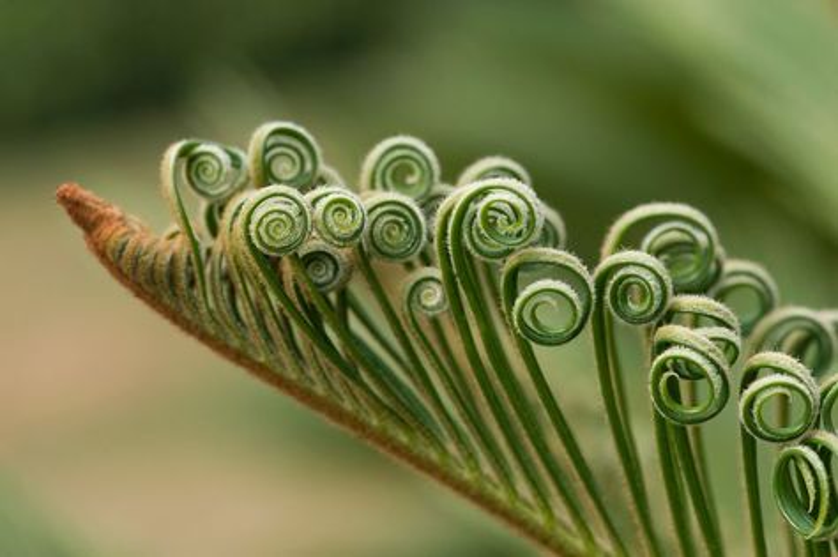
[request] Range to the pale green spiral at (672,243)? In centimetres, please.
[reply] I'd say 26.6 centimetres.
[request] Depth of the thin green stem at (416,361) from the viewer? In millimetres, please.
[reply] The camera is 252 millimetres from the thin green stem at (416,361).
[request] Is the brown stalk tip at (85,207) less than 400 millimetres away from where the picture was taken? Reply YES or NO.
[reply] YES.
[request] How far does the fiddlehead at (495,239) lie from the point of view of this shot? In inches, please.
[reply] It's about 9.4 inches away.
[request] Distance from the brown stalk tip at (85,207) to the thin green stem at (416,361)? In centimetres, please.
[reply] About 3.8 centimetres apart.
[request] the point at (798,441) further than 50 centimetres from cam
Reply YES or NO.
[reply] NO.
